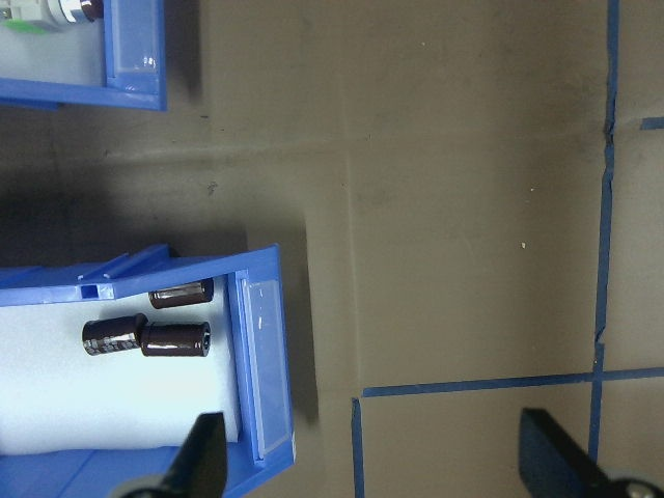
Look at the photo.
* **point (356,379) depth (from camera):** 46.5 centimeters
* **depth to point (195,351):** 39.9 centimeters
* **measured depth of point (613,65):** 41.1 centimeters
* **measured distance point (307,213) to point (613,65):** 29.4 centimeters
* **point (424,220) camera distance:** 43.6 centimeters
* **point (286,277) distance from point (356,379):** 12.1 centimeters
